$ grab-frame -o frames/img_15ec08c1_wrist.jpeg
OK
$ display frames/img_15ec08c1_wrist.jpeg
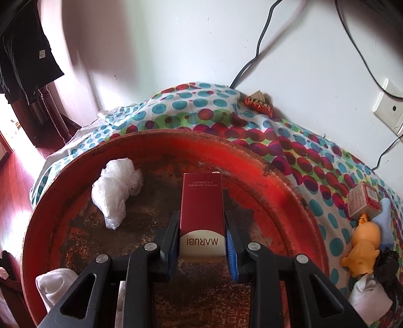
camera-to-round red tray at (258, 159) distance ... 17 cm
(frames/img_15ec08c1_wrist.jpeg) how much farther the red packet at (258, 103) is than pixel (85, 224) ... 15 cm
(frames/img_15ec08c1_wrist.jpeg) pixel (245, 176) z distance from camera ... 19 cm
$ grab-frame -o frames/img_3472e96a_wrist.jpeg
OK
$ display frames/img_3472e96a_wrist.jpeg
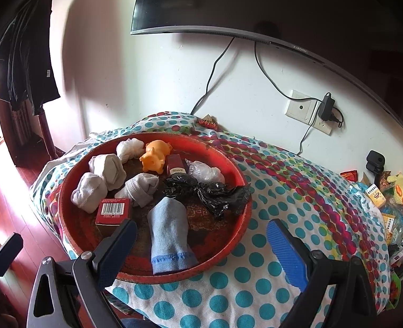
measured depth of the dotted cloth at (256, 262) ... 20 cm
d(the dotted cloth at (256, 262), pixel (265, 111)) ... 43 cm
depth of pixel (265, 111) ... 47 cm
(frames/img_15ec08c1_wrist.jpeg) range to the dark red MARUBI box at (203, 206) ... 11 cm
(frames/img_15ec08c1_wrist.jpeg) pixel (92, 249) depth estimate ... 13 cm
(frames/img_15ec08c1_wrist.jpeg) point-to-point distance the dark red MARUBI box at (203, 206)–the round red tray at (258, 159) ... 10 cm
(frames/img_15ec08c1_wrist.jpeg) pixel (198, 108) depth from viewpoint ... 27 cm
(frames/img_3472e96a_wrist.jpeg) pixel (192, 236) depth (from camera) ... 22 cm
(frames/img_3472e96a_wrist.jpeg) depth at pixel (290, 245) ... 7 cm
